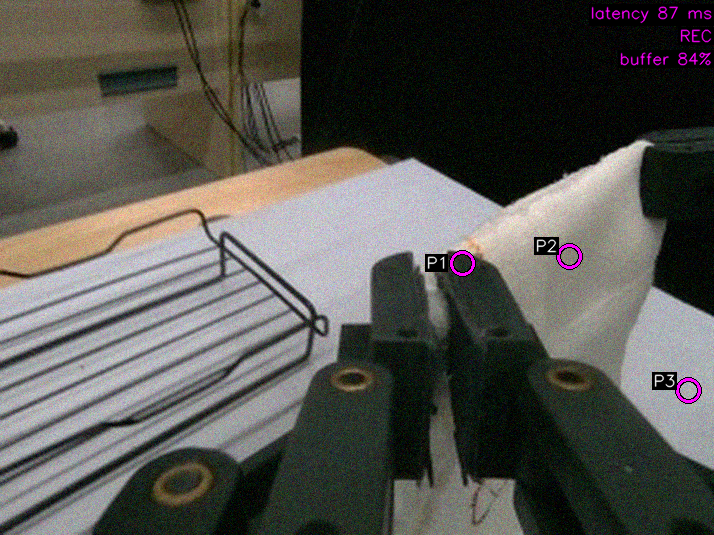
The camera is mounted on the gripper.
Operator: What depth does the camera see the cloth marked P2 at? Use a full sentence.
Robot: The camera sees the cloth marked P2 at a depth of 14.3 centimetres.
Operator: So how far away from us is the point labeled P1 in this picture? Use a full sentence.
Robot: The picture puts the point labeled P1 at a depth of 10.1 centimetres.
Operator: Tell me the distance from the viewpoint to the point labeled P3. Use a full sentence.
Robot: In camera coordinates, the point labeled P3 has a depth of 36.5 centimetres.
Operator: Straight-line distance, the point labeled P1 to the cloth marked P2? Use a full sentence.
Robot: From the point labeled P1 to the cloth marked P2 it is 5.8 centimetres.
